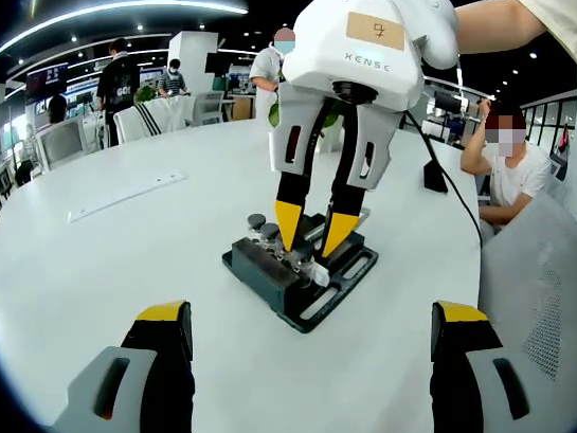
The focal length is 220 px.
Tell me how far into the scene point (448, 46) sits, measured from the camera. Measure in millimetres. No need to be exact.
57 mm.

Depth comparison between point (187, 219) and point (123, 150): which is farther?
Point (123, 150).

what depth is point (429, 235) at
Measure in millimetres. No need to be exact.
327 mm.

Give me the range from the camera to point (284, 347). Measure in millimetres. No need to be exact.
172 mm.

What's the z-distance of point (250, 397) from the camera in millimetres? No need to be exact.
129 mm.

Find the depth of point (470, 101). Measure in millimetres. No need to be exact.
3484 mm.

how far apart point (123, 150) and point (470, 101)
Measure in millimetres. No need to be exact.
6223 mm.

